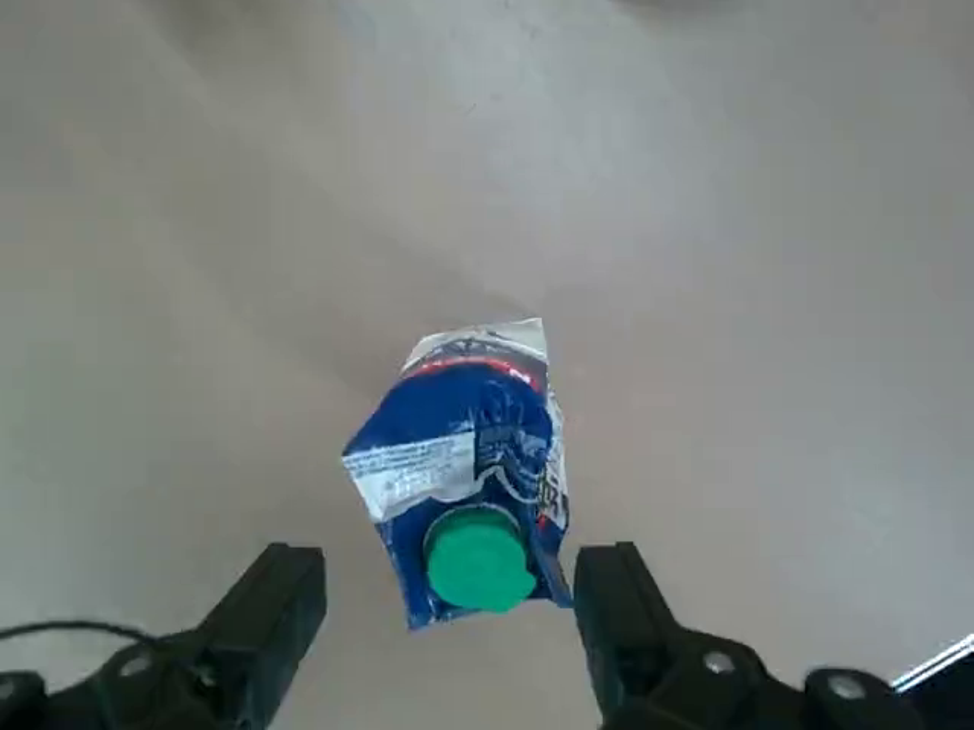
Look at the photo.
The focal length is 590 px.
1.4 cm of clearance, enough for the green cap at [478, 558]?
no

